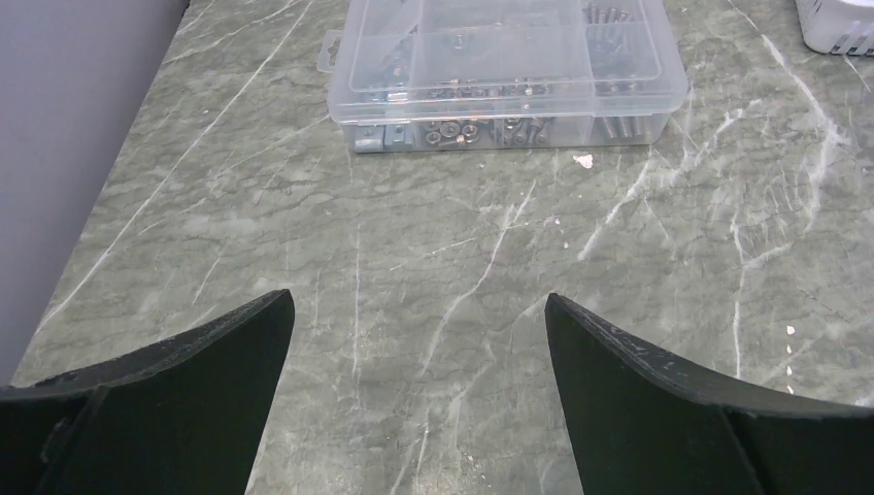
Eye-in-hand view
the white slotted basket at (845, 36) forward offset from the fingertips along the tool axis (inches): 8.2
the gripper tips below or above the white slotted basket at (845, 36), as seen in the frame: below
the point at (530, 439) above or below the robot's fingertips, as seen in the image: below
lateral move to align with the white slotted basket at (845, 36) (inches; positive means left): -10.5
